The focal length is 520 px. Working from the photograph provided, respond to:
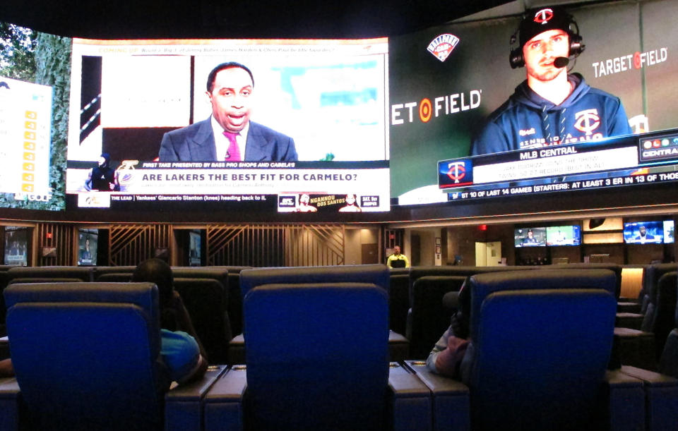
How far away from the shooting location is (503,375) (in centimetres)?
164

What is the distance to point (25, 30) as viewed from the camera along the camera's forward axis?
11484 millimetres

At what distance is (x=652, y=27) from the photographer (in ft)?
28.6

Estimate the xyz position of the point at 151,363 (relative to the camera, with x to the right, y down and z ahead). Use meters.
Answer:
(-0.58, 0.45, 1.59)

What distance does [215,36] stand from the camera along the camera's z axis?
11.4m

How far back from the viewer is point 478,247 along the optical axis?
485 inches

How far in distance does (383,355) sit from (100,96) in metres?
10.8

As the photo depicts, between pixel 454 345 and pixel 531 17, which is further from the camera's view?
pixel 531 17

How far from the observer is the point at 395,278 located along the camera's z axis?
11.0ft

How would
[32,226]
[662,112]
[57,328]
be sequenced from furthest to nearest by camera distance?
[32,226] > [662,112] > [57,328]

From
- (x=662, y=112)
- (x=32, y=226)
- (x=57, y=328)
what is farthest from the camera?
(x=32, y=226)

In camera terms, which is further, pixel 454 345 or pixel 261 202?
pixel 261 202

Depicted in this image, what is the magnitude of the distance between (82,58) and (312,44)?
479 cm

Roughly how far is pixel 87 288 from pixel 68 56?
447 inches

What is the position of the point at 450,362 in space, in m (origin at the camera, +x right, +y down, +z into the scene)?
(0.39, 0.52, 1.82)

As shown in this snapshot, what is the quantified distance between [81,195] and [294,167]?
4278 millimetres

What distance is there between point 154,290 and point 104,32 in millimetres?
11575

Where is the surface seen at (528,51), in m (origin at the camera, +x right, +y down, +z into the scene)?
(3.59, -3.11, 9.84)

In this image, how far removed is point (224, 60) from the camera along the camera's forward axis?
1091 centimetres

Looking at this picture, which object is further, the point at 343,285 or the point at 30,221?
the point at 30,221

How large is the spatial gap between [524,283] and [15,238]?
11248 mm

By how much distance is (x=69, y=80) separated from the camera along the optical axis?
11008 millimetres

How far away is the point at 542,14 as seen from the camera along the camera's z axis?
9.66m
